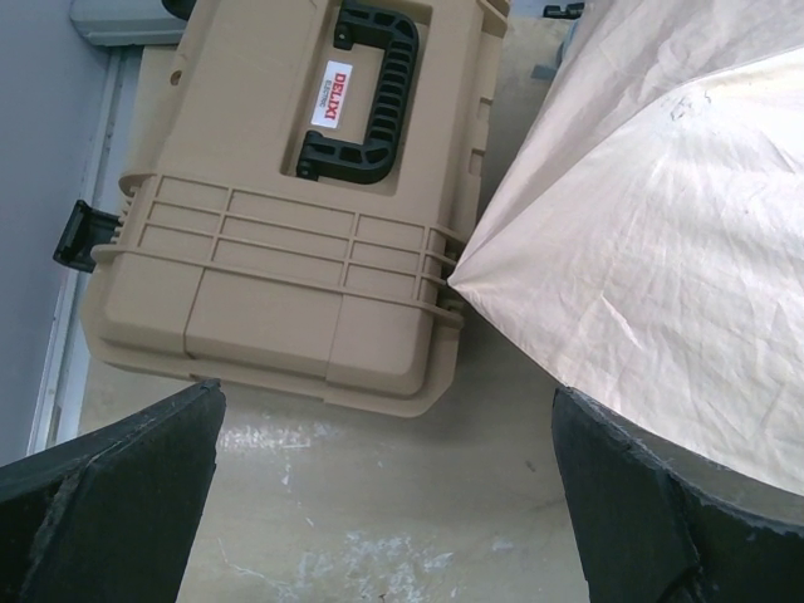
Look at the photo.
the red-and-white label distance to camera: 40 centimetres.
the red-and-white label horizontal side vs hand: Left.
the case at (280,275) camera depth: 34 centimetres.
